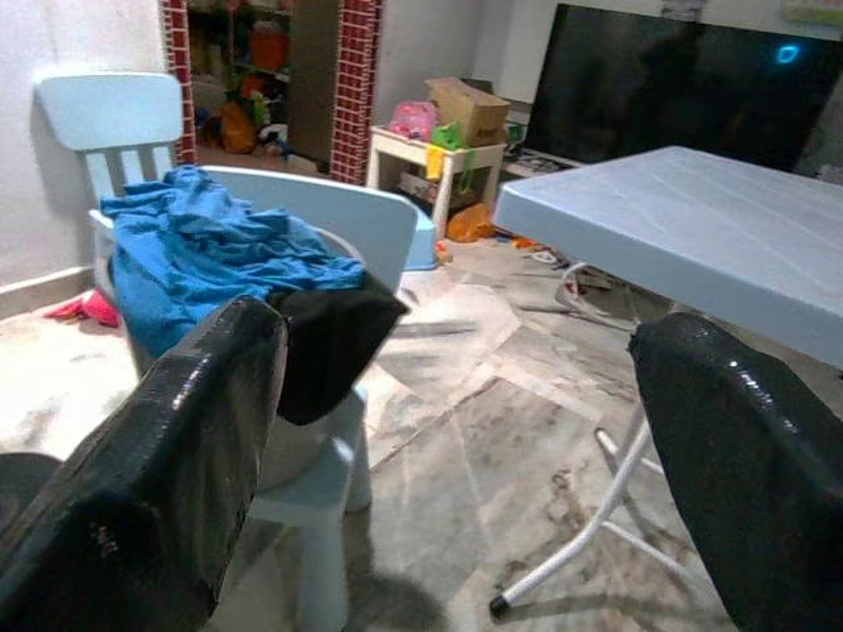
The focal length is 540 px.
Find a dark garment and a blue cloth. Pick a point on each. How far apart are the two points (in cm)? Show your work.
Dark garment: pixel (331, 336), depth ~ 58.1 cm
Blue cloth: pixel (199, 257), depth ~ 57.6 cm
Gap across the image ~ 16.5 cm
Depth gap = 58.1 - 57.6 = 0.5 cm
Distance = sqrt(gap across the image**2 + depth gap**2) = sqrt(16.5**2 + 0.5**2) = 16.5 cm
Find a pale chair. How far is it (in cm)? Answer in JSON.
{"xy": [345, 217], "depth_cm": 86.0}
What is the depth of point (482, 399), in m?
1.472
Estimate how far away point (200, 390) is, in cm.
6.8
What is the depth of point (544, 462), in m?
1.290
